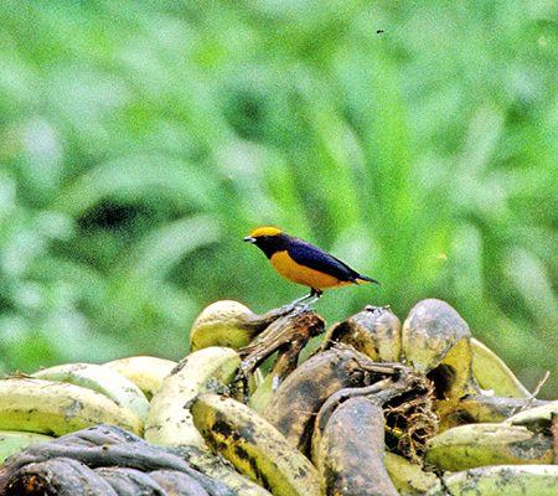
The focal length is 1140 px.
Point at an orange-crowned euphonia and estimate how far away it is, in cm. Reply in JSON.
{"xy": [304, 262], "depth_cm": 89.9}
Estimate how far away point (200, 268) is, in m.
1.198
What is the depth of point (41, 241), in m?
1.181
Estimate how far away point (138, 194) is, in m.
1.224
